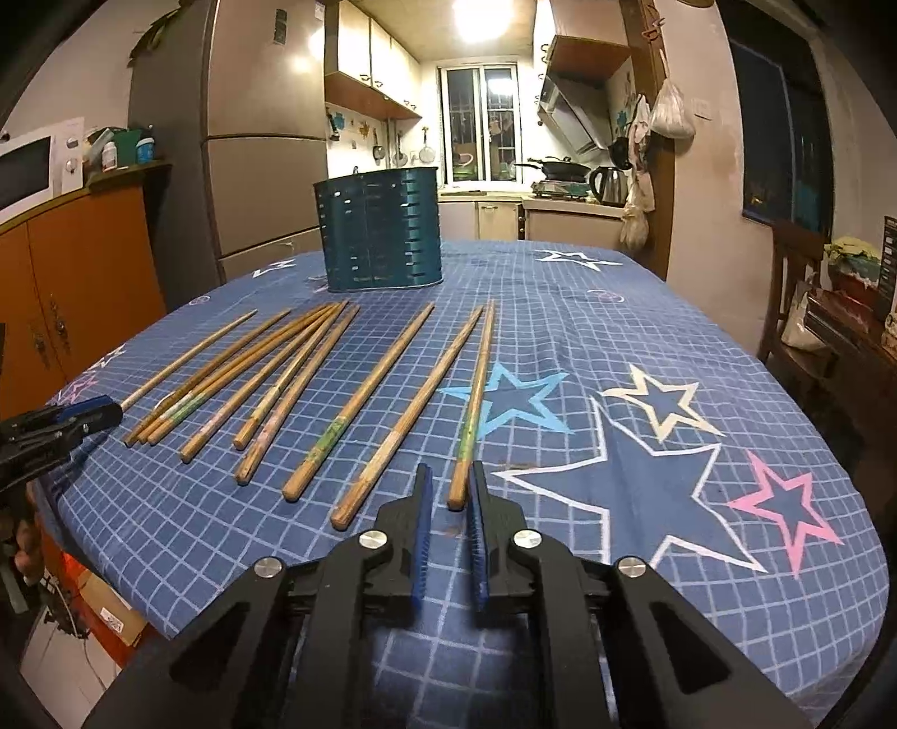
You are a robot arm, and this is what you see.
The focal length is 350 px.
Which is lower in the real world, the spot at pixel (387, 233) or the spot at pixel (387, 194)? spot at pixel (387, 233)
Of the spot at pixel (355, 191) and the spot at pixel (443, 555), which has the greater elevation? spot at pixel (355, 191)
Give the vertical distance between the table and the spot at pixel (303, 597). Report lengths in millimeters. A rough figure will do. 36
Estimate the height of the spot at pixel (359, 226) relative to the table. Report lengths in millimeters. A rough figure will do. 78
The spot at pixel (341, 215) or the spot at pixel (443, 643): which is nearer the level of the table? spot at pixel (443, 643)
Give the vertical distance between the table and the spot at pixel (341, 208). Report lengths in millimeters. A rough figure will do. 101
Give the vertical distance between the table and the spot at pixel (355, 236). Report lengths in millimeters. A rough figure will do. 66
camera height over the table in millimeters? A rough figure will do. 104
